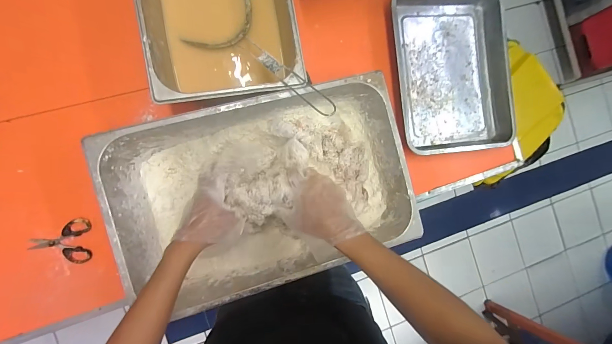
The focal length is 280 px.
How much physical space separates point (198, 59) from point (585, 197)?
249.5 cm

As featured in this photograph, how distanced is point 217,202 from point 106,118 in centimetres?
33.8

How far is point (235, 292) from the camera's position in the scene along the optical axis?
48.8 centimetres

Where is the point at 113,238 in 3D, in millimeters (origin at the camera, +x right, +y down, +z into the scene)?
(-311, 108, 455)

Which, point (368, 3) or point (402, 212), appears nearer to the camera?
point (402, 212)

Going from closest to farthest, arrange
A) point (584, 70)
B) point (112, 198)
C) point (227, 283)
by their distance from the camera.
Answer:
1. point (112, 198)
2. point (227, 283)
3. point (584, 70)

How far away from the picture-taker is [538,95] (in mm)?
1089

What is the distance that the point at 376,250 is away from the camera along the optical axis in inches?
17.21

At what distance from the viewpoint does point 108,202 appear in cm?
45.8

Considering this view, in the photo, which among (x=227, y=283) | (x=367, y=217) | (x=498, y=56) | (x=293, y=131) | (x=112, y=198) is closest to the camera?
(x=112, y=198)

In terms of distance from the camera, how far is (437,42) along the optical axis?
0.735 metres

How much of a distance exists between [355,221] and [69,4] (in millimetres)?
756

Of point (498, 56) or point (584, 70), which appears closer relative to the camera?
point (498, 56)

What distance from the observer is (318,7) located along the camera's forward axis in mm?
682

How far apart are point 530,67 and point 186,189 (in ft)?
4.243

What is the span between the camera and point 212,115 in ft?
1.639

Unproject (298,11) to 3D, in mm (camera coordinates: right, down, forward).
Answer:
(-17, -385, 677)

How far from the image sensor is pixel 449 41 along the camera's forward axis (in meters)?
0.740

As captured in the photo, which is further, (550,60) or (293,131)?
(550,60)

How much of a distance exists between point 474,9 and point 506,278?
1.630 meters

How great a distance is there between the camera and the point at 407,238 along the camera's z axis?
1.742 ft

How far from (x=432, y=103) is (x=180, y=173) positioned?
2.060ft

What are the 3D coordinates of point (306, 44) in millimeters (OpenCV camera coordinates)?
(2, -308, 683)
